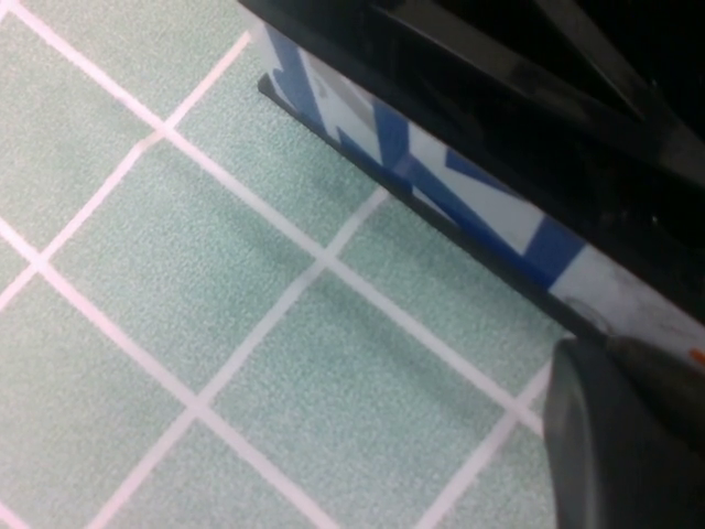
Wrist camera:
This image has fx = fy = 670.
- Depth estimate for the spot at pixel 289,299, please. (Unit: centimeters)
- 15 cm.
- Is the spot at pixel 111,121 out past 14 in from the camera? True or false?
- False.
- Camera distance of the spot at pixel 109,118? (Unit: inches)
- 7 in.
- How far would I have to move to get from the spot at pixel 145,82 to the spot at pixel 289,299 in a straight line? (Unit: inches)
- 3 in.
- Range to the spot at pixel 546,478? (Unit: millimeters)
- 139 mm.
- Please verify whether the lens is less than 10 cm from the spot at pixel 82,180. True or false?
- False.
